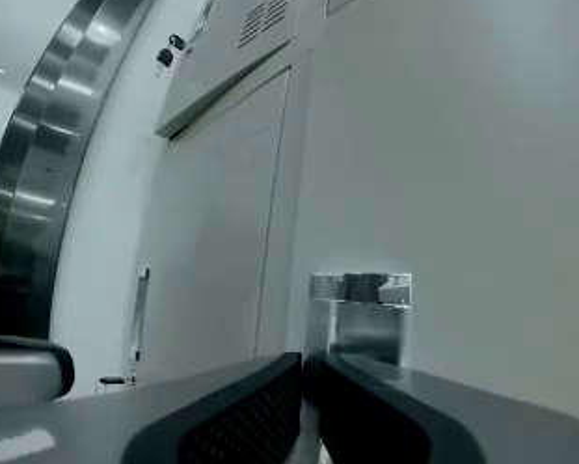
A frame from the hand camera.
> Based on this photo, what's the distance between the handle at (360,308) and the point at (250,32)?
1. 409mm 2. 289mm 3. 204mm 4. 579mm
2
> What is the depth value of the point at (71,261)?
1. 636mm 2. 168mm 3. 327mm 4. 87mm
3
> Distance of the handle at (360,308) from the lens?
1. 199mm 2. 114mm 3. 348mm
2
> Estimate the depth separation of the point at (220,71) relative to the point at (484,81).
1. 73mm 2. 45mm 3. 194mm 4. 119mm
3
> What is the depth value of the point at (183,330)?
1. 212mm 2. 407mm
1
> Give me the range from the camera to the point at (250,32).
1. 434mm 2. 151mm 3. 89mm 4. 256mm
4
> Tell me how far into the scene the point at (274,265) sits, measured from the camera.
1. 149mm 2. 37mm 3. 18mm 4. 74mm
1
